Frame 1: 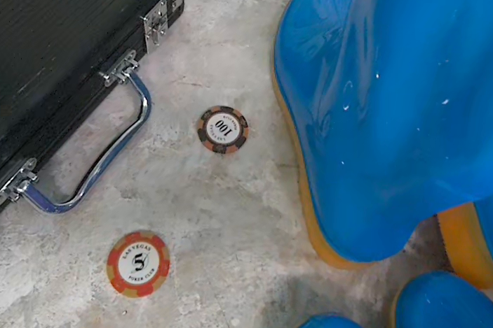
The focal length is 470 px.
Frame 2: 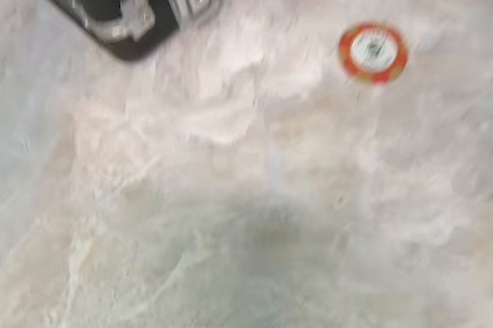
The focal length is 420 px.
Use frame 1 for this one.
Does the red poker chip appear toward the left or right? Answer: left
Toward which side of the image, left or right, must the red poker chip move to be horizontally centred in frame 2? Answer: left
